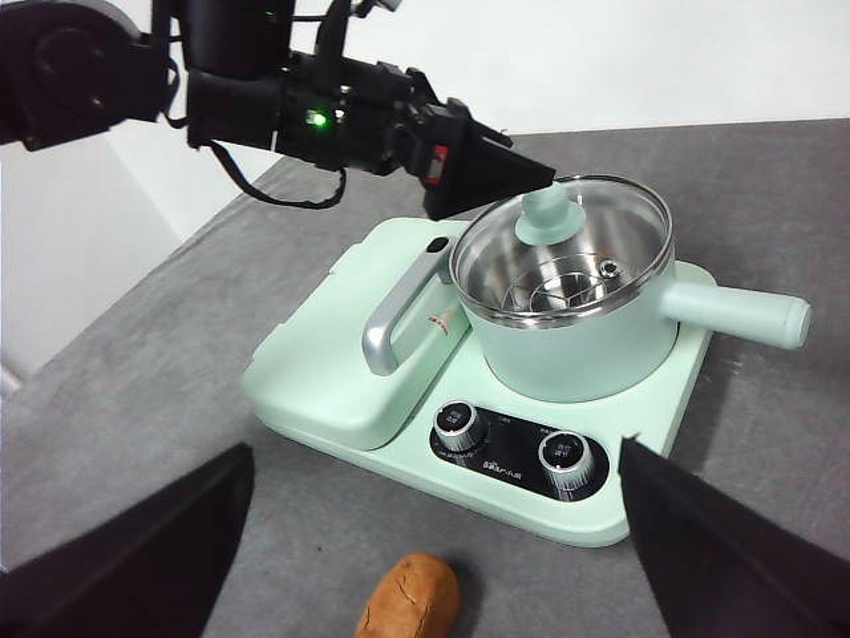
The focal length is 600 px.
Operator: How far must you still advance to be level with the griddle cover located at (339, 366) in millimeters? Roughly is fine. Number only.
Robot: 347
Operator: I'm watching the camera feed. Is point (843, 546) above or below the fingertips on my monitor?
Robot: Below.
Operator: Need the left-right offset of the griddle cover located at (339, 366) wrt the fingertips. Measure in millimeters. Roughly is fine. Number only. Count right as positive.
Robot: -81
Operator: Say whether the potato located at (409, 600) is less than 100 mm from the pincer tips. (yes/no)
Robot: No.
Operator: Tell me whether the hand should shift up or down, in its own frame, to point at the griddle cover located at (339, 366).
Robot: down
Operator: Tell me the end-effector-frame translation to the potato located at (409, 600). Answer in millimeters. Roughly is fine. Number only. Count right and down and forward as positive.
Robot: (-17, 232, 185)
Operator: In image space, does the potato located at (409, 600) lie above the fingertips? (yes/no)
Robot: No.
